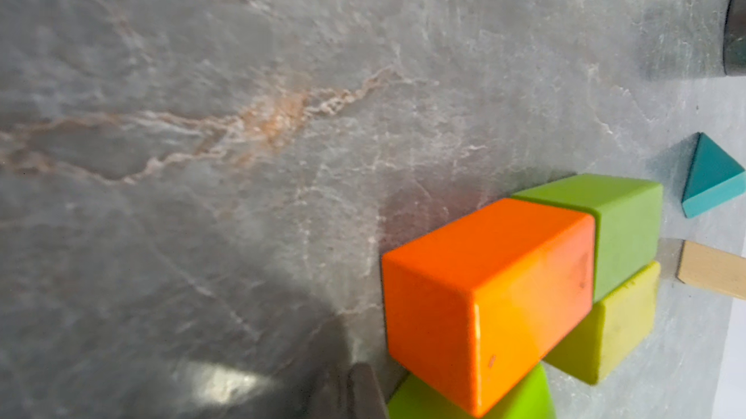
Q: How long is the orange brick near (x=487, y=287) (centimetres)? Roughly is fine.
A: 6 centimetres
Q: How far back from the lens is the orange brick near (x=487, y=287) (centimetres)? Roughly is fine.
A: 8 centimetres
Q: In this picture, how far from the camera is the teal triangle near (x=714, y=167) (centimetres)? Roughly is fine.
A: 27 centimetres
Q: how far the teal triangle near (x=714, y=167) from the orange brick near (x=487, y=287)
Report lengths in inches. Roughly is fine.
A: 12 inches
